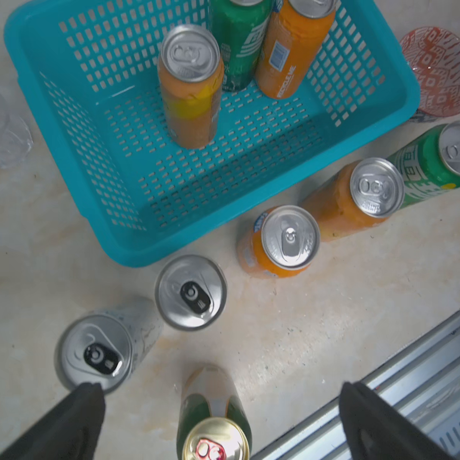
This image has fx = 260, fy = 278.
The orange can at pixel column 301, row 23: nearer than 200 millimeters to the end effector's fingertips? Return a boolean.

false

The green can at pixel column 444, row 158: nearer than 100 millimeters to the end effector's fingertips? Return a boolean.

false

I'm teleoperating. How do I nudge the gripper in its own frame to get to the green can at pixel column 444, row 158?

220 millimeters right, 44 millimeters up and 191 millimeters forward

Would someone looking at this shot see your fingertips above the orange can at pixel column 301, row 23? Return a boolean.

false

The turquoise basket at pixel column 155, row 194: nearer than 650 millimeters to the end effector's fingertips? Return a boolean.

true

